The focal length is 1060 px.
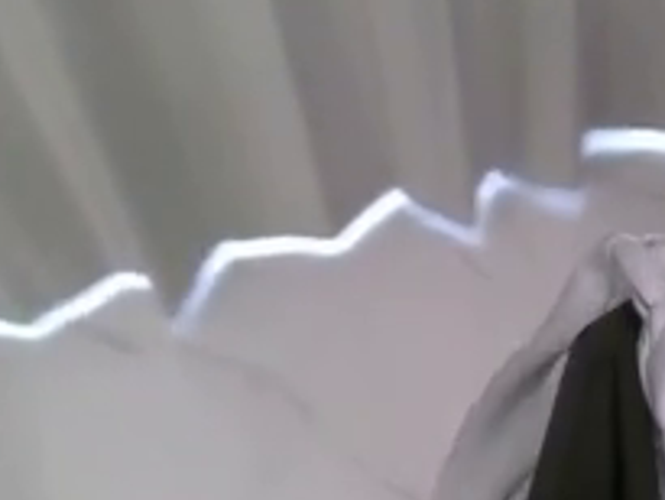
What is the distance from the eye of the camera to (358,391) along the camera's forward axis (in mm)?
1365

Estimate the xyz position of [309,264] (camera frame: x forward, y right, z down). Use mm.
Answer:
(1536, -24, 23)

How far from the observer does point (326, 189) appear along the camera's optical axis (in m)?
1.493

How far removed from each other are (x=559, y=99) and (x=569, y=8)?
135mm

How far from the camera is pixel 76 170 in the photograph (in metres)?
1.388

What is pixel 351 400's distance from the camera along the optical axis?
135.4cm

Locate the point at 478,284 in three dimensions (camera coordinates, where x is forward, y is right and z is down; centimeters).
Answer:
(146.3, 20.6, 4.7)

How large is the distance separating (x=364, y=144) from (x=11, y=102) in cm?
43.1

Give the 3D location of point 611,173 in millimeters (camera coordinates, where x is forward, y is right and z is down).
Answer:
(1579, 427, -119)

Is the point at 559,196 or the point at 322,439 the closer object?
the point at 322,439

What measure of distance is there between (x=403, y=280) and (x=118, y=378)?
395 mm

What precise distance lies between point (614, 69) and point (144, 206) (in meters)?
0.670

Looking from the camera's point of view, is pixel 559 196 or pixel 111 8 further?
pixel 559 196

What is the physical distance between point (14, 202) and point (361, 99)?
1.464 ft

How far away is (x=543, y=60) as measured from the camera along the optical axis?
142.7cm

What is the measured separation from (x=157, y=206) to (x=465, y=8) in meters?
0.464

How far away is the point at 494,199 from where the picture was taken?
61.15 inches

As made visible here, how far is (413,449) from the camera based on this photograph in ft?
4.216

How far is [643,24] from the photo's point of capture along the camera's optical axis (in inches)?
57.23

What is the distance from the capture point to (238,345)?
4.763 feet
